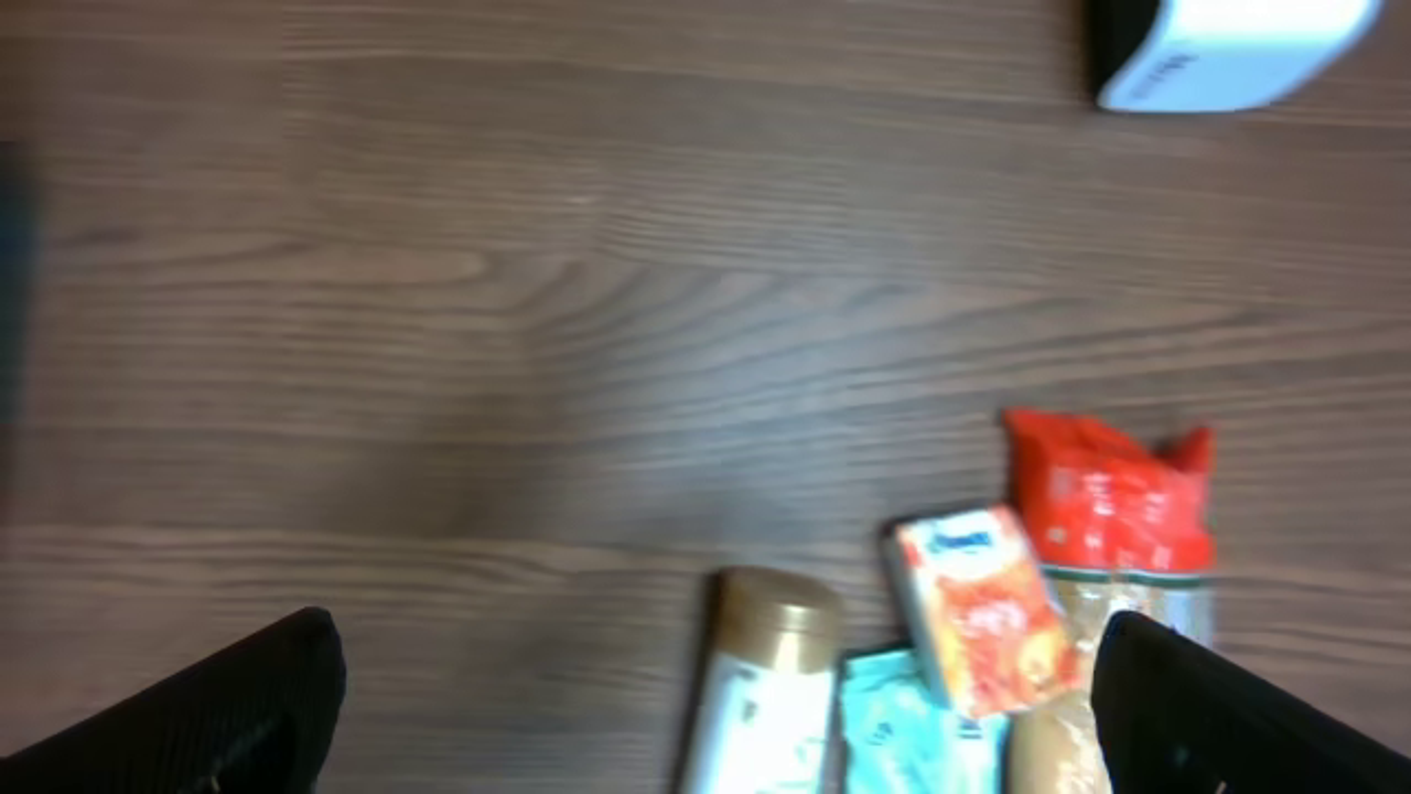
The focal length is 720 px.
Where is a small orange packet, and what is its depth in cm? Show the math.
Position in the image: (977, 605)
Edge pixels: (944, 517), (1019, 708)
Size in pixels = sqrt((1019 - 944)**2 + (708 - 517)**2) = 205 px
Physical size ~ 7.6 cm
Distance from the camera = focal length * physical size / size in pixels = 720 * 7.6 / 205 = 26.7 cm
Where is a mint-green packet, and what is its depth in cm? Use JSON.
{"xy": [922, 750], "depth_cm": 28.7}
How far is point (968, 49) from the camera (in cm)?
33.7
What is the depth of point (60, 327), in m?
0.292
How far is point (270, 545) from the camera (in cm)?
29.4
